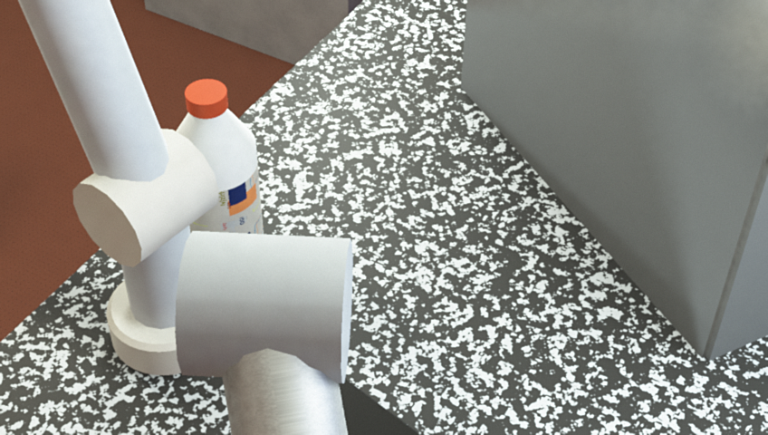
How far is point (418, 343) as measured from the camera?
0.913m

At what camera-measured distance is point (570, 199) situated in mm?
1015

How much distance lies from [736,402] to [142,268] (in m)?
0.440

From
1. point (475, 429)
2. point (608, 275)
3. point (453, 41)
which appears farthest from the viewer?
point (453, 41)

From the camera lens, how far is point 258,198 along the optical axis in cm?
92.6

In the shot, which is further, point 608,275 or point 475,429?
point 608,275

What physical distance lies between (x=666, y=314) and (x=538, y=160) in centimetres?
18.8

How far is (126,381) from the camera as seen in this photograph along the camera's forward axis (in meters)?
0.884

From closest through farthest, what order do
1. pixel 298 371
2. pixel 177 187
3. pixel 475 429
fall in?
pixel 298 371 → pixel 177 187 → pixel 475 429

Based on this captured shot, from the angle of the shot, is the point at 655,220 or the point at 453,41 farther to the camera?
the point at 453,41

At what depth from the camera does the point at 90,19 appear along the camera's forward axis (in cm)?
73.1

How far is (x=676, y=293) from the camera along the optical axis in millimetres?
909

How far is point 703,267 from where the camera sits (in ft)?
2.842

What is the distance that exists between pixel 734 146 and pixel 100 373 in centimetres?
48.1

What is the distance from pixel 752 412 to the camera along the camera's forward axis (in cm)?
87.0

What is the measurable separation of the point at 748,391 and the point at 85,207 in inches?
19.50

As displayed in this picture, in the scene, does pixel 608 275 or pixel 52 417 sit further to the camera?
pixel 608 275

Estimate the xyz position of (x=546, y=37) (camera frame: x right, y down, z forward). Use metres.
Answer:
(0.131, -0.145, 0.966)

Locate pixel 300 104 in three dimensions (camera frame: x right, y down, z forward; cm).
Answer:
(-7.8, -10.6, 112.0)

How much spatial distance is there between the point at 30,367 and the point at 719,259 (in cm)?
51.0

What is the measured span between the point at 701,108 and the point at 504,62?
26.7cm

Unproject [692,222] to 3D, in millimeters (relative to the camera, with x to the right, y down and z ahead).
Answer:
(222, 4, 861)

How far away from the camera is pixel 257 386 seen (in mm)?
440
